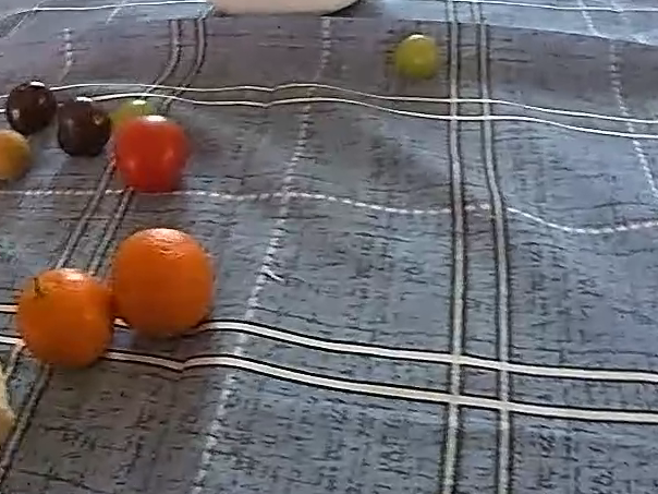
With pixel x growing to the right, is the x of the dark purple round fruit located at [29, 109] minus the x of the red tomato located at [150, 148] negative or positive?
=> Negative
Imagine arms parked at each side of the frame. Which arm, right or left, would need to stretch less to reach the red tomato located at [150, 148]?
=> Left
